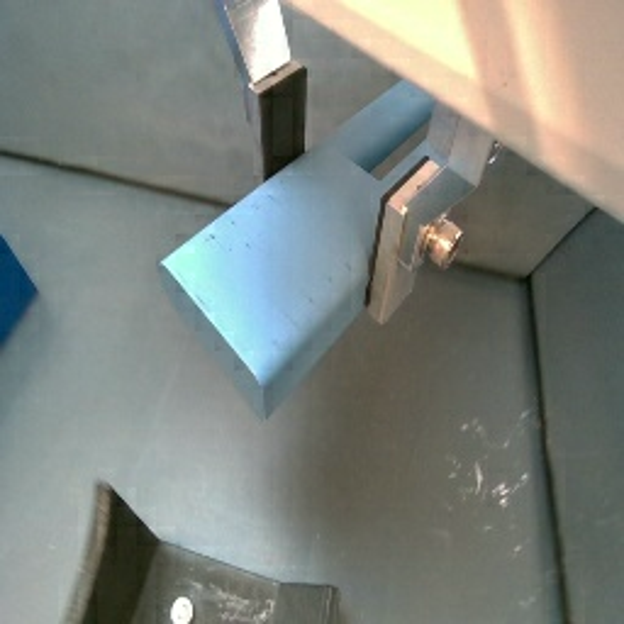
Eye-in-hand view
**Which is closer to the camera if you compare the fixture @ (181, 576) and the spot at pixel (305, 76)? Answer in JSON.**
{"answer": "spot at pixel (305, 76)"}

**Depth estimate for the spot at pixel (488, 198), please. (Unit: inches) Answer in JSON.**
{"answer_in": 11.7}

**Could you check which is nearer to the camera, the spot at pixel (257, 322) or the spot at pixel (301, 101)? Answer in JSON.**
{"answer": "spot at pixel (257, 322)"}

